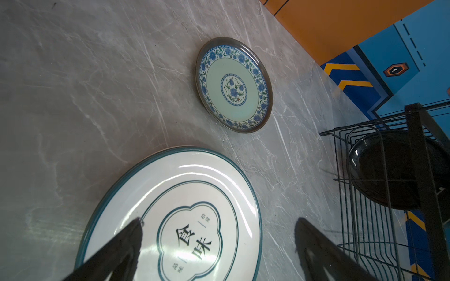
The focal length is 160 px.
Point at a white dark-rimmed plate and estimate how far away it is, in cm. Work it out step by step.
Pixel: (188, 191)
Endpoints: (93, 213), (260, 213)
Size in the image = 260 - 93 = 167 px
True size: about 17.2 cm
Distance from the camera = focal length * true size / size in the image = 160 * 17.2 / 167 = 16.5 cm
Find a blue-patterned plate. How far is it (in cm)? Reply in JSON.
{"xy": [232, 77], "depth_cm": 27.2}
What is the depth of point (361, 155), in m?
0.387
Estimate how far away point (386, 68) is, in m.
0.429
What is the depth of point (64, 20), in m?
0.170
